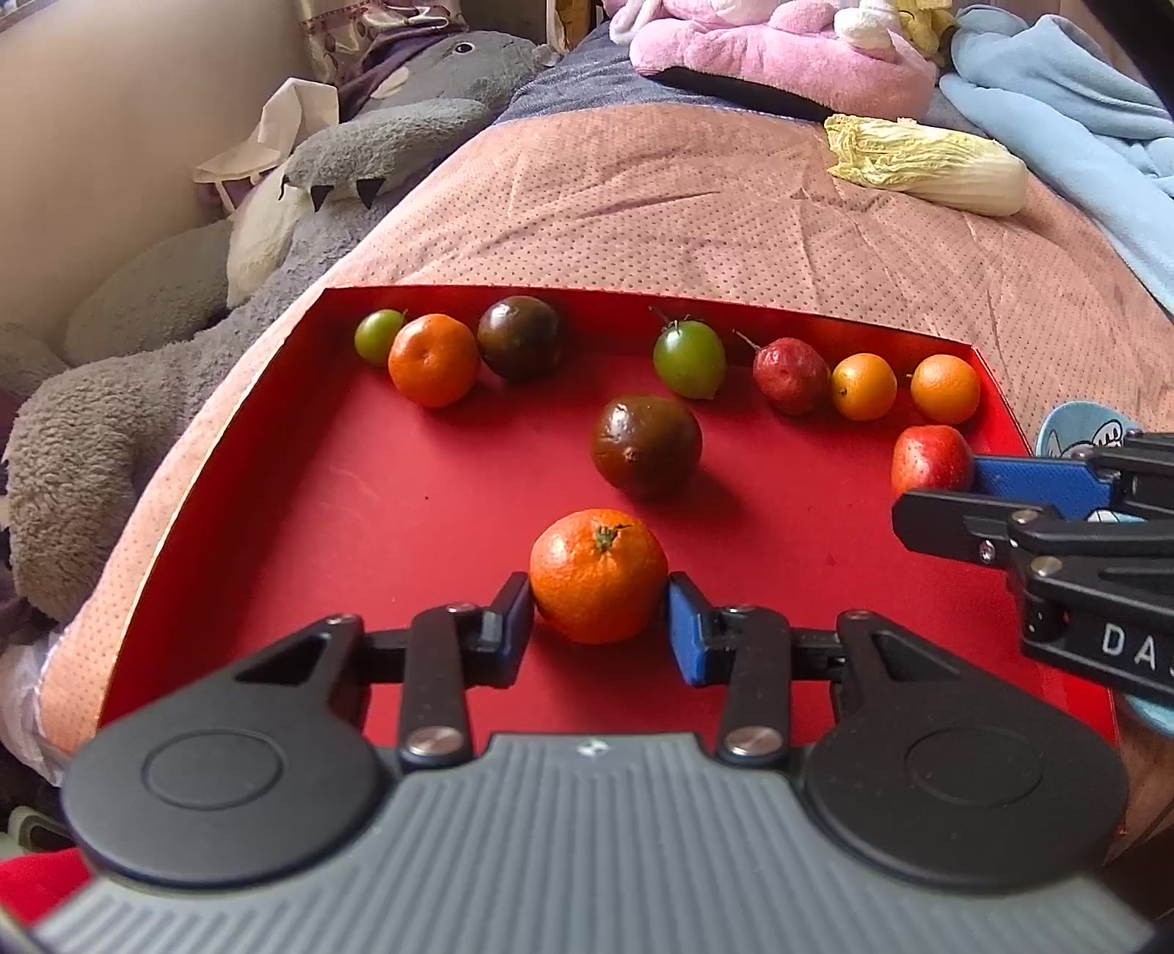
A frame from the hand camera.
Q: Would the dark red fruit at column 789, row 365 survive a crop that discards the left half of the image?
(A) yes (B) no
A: (A)
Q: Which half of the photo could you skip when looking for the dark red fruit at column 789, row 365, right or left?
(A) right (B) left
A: (B)
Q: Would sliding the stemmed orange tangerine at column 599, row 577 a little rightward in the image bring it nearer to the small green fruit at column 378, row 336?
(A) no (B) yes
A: (A)
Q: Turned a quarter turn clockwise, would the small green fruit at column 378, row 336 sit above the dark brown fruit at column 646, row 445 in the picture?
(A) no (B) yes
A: (B)
